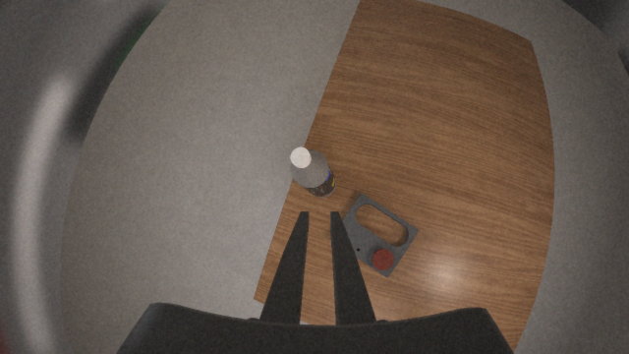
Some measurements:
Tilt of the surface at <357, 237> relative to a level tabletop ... 0°
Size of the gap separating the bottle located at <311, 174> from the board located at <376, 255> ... 0.06 metres
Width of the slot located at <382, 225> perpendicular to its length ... 0.05 metres
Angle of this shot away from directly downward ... 19°
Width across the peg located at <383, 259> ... 0.04 metres
